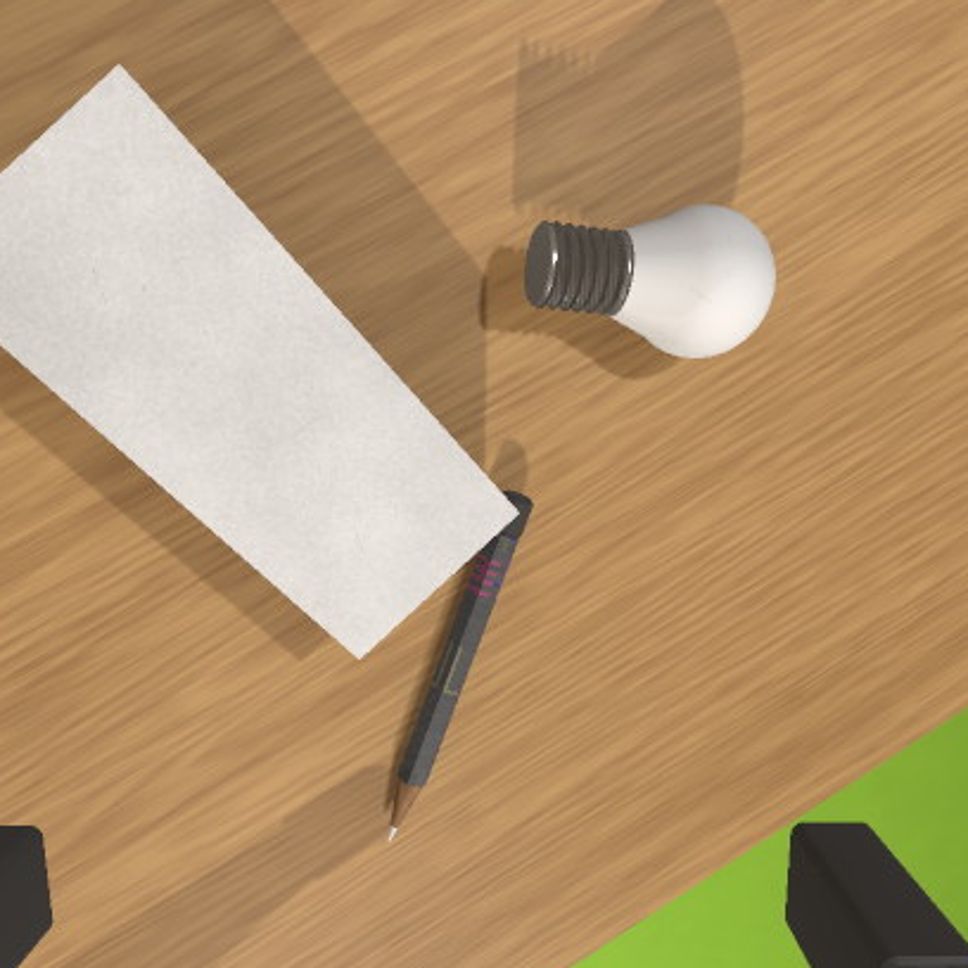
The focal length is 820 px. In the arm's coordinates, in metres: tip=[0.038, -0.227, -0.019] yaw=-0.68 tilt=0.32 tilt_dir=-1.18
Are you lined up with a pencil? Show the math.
Pencil: pixel (456, 658)
Where the gripper would land: (354, 637)
Gap right in the image ~ 0.026 m
Gap up in the image ~ -0.018 m
Image right, in the arm's axes = (cos(yaw), sin(yaw)) = (cos(-0.68), sin(-0.68)) = (0.778, -0.629)
Image up, in the arm's axes = (-sin(yaw), cos(yaw)) = (0.629, 0.778)
Move = gap right * image right + gap up * image up = 0.026 * (0.778, -0.629) + (-0.018) * (0.629, 0.778) = (0.009, -0.030) m
New position = tip + move = (0.038, -0.227) + (0.009, -0.030) = (0.047, -0.257) m
Distance to move = sqrt(0.009**2 + (-0.030)**2) = 0.031 m
Lined up (within 0.02 m)? 0.031 >= 0.02, so no
